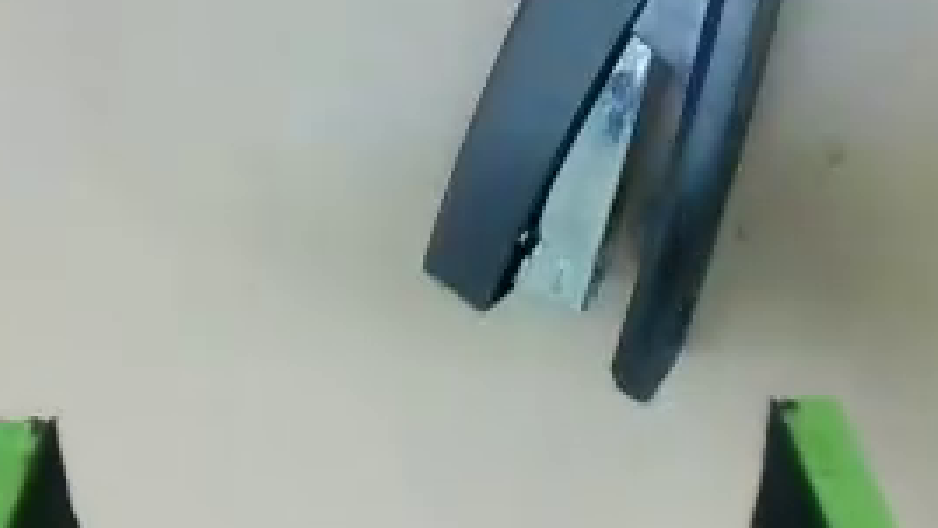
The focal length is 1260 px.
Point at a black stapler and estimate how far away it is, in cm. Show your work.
Position in the image: (638, 36)
Opposite edges: (511, 32), (751, 109)
Size in pixels = √((751 − 511)² + (109 − 32)²) = 252 px
Physical size ≈ 4.8 cm
Distance = focal length × physical size / size in pixels = 1260 × 4.8 / 252 = 24.0 cm
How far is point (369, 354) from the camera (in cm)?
30.1
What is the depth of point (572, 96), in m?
0.239
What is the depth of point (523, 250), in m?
0.255
